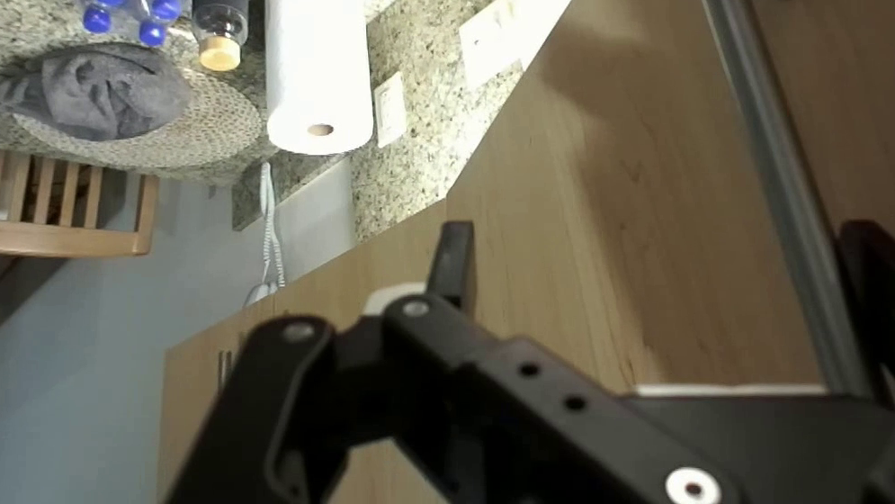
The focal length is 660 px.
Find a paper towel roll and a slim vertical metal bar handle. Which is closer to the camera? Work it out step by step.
Paper towel roll: pixel (319, 124), depth ≈ 101.7 cm
Slim vertical metal bar handle: pixel (831, 329), depth ≈ 13.5 cm
Comparison: 13.5 < 101.7
Answer: slim vertical metal bar handle
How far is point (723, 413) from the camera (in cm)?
9.3
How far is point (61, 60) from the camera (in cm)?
97.3
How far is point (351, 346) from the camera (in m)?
0.112
